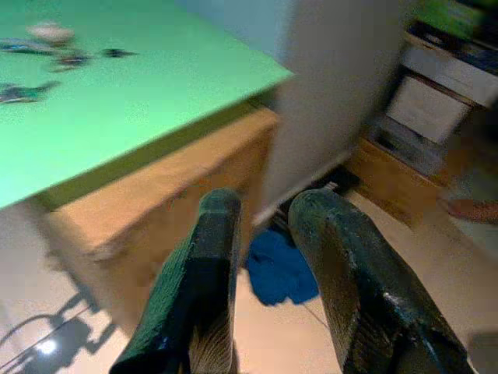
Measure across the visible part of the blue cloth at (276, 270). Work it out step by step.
True size ≈ 19.4 cm
Endpoints: (259, 235), (292, 302)
Size in the image = sqrt((292 - 259)^2 + (302 - 235)^2) = 75 px
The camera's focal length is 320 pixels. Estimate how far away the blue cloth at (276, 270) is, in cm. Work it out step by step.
Depth = focal length * true size / size in the image = 320 * 19.4 / 75 = 82.8 cm
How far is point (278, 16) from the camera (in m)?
0.451
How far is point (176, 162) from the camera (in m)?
0.371
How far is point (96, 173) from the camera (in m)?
0.335
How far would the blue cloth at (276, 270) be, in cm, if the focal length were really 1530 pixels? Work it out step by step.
Depth = focal length * true size / size in the image = 1530 * 19.4 / 75 = 395.8 cm
